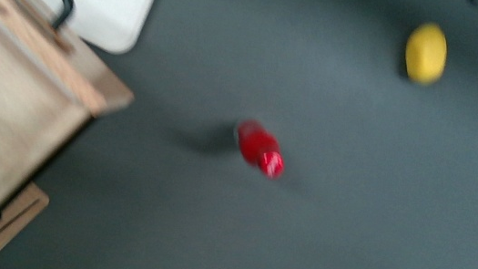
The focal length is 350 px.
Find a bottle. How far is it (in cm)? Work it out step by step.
Pixel: (259, 145)
Endpoints: (247, 162), (272, 135)
Span in pixels = sqrt((272 - 247)^2 + (162 - 135)^2) = 37 px
True span ≈ 5.1 cm
Distance from the camera = focal length * true span / span in pixels = 350 * 5.1 / 37 = 48.2 cm
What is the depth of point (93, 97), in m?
0.256
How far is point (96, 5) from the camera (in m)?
0.523
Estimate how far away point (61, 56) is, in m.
0.252
